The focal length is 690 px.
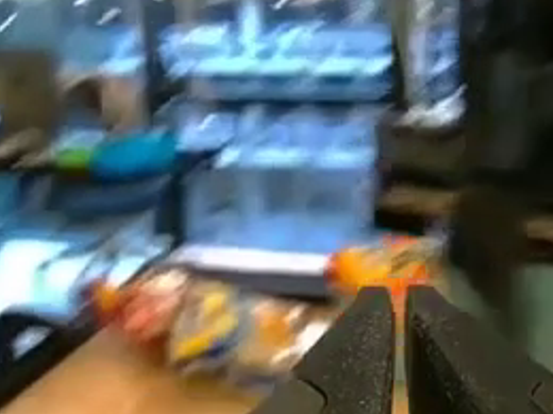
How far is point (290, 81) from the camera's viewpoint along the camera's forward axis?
337.4cm

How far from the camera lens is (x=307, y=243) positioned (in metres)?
3.505

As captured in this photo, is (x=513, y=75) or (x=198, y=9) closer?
(x=513, y=75)

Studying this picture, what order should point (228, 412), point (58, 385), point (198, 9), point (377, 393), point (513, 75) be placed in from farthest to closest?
1. point (198, 9)
2. point (58, 385)
3. point (228, 412)
4. point (513, 75)
5. point (377, 393)

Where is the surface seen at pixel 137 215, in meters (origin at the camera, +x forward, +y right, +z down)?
(3.431, -0.671, 0.040)

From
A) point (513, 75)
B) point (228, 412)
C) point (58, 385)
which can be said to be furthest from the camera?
point (58, 385)

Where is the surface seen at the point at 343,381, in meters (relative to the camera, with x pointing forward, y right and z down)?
(0.073, 0.007, 0.018)

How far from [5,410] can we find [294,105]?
9.626 ft

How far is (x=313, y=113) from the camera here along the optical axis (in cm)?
338.6

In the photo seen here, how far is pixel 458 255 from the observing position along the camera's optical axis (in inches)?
12.55

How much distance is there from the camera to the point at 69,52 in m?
3.518

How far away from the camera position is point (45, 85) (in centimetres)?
223.0

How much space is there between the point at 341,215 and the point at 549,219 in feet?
10.343

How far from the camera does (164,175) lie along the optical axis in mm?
2142

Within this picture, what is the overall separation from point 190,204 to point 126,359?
5.959 ft

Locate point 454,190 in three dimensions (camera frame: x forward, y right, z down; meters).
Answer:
(0.311, 0.082, -0.008)

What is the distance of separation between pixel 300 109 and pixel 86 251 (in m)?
1.336

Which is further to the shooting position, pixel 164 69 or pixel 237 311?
pixel 164 69

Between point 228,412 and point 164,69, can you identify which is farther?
point 164,69

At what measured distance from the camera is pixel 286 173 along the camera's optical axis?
11.385 ft

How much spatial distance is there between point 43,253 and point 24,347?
128.66 inches

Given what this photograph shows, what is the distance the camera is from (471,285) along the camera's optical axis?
1.039 feet

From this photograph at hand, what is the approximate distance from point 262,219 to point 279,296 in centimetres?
277.8
